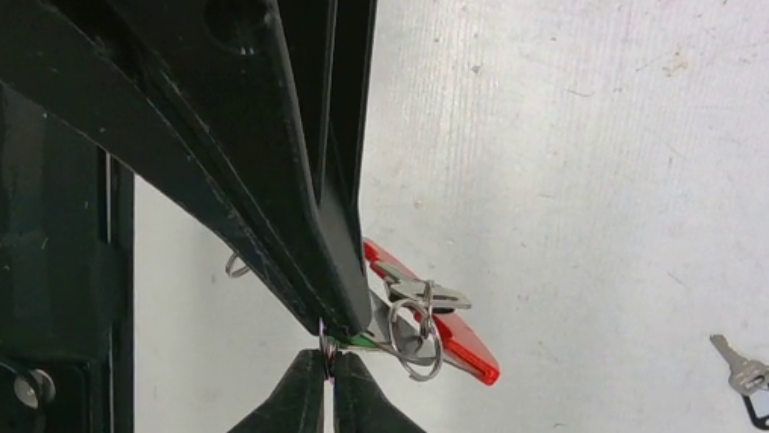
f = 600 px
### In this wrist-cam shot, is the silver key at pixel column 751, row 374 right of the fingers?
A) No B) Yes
B)

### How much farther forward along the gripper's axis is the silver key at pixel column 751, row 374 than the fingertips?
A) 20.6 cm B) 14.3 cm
B)

